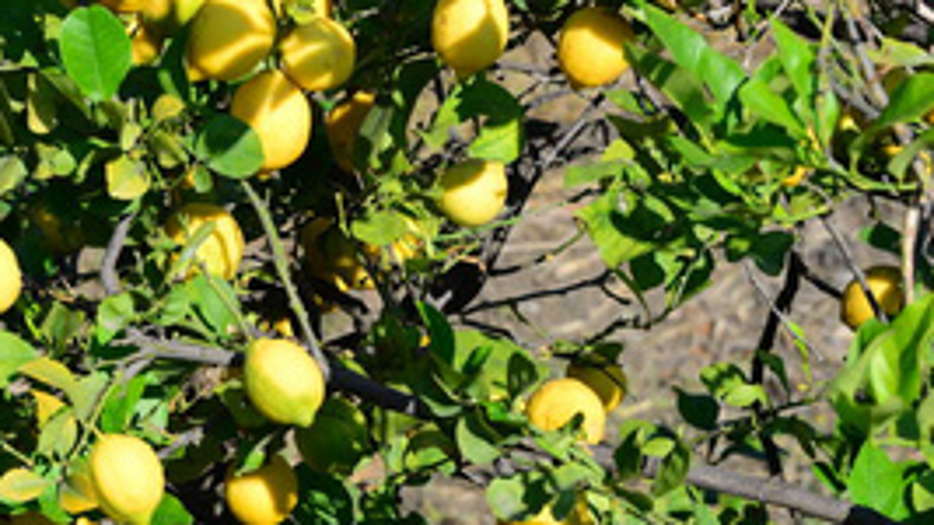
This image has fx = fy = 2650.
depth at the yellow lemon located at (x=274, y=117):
7 feet
